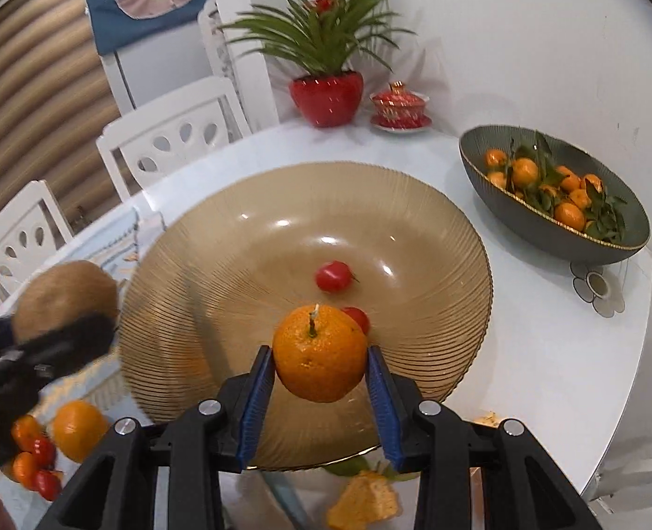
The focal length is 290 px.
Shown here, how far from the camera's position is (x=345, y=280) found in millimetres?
242

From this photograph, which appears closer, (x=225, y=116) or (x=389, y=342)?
(x=389, y=342)

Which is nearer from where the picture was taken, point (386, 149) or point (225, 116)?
point (386, 149)

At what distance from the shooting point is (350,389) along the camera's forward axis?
0.109m

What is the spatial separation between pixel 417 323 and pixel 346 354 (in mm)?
114

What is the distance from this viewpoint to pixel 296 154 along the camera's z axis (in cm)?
49.2

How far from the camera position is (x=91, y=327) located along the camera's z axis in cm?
8.3

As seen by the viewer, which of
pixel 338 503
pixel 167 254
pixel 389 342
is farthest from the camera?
pixel 167 254

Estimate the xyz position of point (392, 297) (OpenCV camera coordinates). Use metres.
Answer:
(0.055, 0.026, 0.233)

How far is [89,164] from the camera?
48.37 inches

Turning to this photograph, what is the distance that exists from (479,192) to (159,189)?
0.552 metres

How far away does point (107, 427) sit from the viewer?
0.155m

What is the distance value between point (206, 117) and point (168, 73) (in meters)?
0.500

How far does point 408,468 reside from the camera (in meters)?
0.061

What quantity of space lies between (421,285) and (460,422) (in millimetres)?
161

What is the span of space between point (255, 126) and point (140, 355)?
2.447 feet

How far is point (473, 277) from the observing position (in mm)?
170

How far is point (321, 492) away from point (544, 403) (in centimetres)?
17.6

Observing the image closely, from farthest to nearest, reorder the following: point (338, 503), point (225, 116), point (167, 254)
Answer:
1. point (225, 116)
2. point (167, 254)
3. point (338, 503)

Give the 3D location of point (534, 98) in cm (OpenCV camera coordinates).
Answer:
(32.7, -26.7, 30.7)

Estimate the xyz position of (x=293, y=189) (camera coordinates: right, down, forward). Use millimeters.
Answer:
(-32, -76, 286)

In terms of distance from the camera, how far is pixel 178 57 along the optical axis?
0.779 meters
